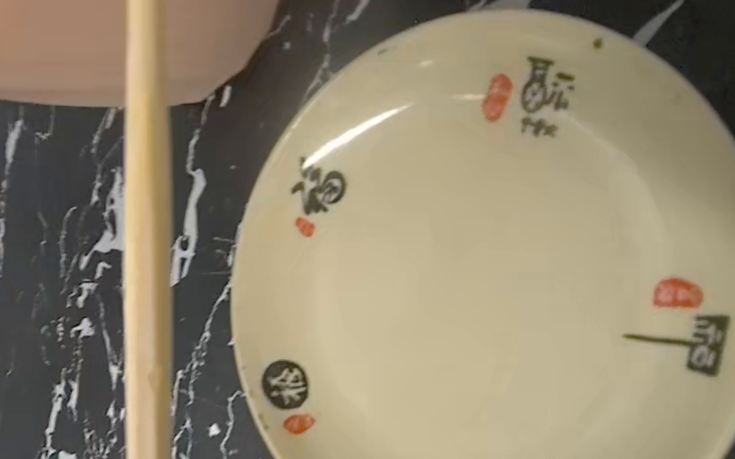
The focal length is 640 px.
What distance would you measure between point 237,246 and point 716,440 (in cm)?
14.6

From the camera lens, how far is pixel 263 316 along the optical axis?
0.236 metres

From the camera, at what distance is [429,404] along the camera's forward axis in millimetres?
210

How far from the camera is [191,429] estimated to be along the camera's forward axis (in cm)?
27.2

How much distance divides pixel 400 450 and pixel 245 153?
125 millimetres

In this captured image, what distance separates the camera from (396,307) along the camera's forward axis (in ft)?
0.714

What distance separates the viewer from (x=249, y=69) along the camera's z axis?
0.265 m

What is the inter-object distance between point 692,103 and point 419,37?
68 mm

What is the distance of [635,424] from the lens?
0.180 meters

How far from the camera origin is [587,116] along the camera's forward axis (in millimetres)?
191

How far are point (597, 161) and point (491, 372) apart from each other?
58 mm

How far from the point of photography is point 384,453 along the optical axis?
0.707ft

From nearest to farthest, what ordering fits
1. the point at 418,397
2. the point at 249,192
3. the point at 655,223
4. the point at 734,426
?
the point at 734,426, the point at 655,223, the point at 418,397, the point at 249,192

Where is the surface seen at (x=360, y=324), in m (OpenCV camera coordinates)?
(-0.004, 0.031, 0.224)

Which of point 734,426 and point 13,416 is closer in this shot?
point 734,426

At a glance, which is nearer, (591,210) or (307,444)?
(591,210)

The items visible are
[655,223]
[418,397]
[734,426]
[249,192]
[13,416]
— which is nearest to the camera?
[734,426]

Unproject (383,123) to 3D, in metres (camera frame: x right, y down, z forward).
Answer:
(0.002, -0.030, 0.218)

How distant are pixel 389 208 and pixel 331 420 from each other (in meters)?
0.071

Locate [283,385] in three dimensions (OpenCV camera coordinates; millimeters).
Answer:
(-30, 53, 231)

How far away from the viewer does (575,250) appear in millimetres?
193

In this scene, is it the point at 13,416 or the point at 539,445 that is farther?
the point at 13,416

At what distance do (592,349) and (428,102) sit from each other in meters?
0.079
